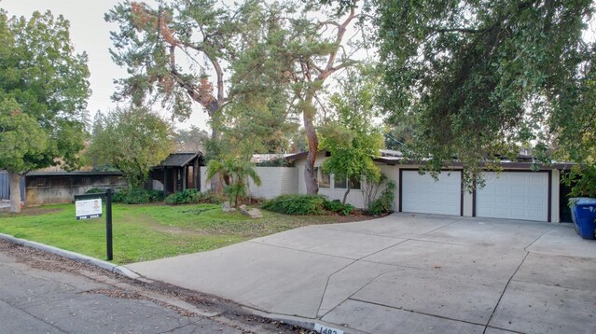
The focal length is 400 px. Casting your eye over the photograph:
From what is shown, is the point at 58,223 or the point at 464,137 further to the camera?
the point at 58,223

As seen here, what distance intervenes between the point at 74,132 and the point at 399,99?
1564 centimetres

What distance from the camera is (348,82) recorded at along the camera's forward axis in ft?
54.1

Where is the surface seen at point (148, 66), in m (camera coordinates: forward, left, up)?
(21.61, 7.97, 5.36)

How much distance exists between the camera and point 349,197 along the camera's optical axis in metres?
18.6

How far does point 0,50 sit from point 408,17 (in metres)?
15.7

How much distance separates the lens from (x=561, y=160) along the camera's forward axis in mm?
5804

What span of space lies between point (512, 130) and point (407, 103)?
1.63 m

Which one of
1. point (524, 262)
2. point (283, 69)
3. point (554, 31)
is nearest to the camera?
point (554, 31)

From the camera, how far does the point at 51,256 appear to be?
9.29 metres

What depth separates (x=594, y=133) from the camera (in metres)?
5.35

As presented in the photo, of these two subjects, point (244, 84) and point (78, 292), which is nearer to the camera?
point (78, 292)

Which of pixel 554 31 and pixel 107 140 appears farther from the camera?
pixel 107 140

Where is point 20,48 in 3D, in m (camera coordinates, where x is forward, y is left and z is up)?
(15.91, 10.93, 4.68)

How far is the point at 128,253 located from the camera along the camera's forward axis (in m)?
9.06

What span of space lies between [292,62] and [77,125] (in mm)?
10005

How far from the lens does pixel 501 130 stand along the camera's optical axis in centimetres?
619

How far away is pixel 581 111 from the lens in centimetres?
472

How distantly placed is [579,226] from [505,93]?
8.55m

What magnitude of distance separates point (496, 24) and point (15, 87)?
1762 cm

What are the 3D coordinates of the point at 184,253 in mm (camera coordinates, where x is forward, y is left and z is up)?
(9169, 2578, -1954)

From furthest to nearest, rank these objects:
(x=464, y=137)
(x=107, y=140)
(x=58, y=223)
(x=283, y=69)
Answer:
(x=107, y=140), (x=283, y=69), (x=58, y=223), (x=464, y=137)

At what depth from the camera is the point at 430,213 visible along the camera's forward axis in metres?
16.7
